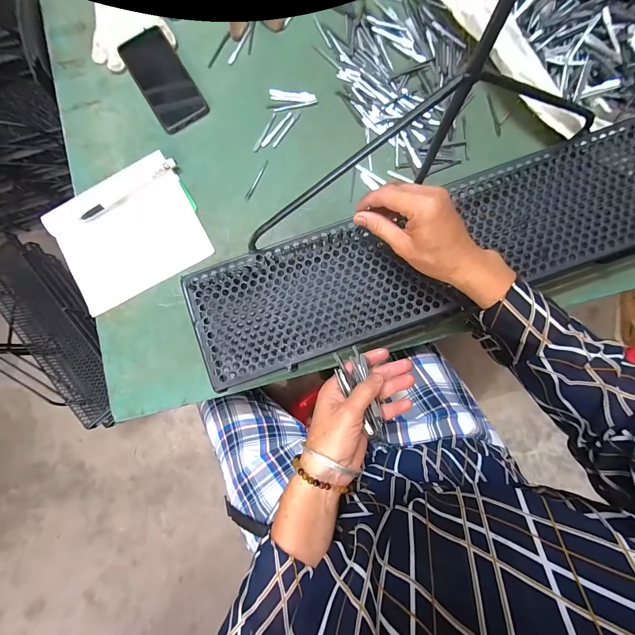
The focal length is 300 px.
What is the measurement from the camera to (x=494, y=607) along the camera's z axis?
0.620 feet

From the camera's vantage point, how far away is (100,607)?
992 millimetres

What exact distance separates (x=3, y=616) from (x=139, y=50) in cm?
175.2

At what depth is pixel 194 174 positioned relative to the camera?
1.485 ft

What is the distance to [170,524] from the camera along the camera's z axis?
1.00 metres

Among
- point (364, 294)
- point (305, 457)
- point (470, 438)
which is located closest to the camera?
point (305, 457)

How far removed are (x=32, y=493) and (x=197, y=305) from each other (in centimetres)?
127.5

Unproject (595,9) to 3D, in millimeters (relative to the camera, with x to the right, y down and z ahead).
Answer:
(361, -400, 395)

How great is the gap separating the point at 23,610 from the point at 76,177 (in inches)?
56.50

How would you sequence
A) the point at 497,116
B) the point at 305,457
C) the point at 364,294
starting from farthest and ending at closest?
1. the point at 497,116
2. the point at 364,294
3. the point at 305,457

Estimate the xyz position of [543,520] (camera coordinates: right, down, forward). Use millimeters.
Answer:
(166, 150, 224)

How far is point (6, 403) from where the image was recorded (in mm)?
1085

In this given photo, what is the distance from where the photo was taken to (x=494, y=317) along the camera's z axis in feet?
0.96

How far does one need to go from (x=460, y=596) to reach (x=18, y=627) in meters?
1.57

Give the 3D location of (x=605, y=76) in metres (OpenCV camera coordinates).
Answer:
(0.380, -0.319, 0.402)

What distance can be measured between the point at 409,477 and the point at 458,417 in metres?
0.12

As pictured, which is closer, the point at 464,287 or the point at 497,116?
the point at 464,287

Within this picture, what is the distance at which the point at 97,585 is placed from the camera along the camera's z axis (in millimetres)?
986

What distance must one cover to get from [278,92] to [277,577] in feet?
1.98

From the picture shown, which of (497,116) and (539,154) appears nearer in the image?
(539,154)

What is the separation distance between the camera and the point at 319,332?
353mm

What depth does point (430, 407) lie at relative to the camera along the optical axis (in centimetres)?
41.2

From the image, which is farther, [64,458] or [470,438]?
[64,458]
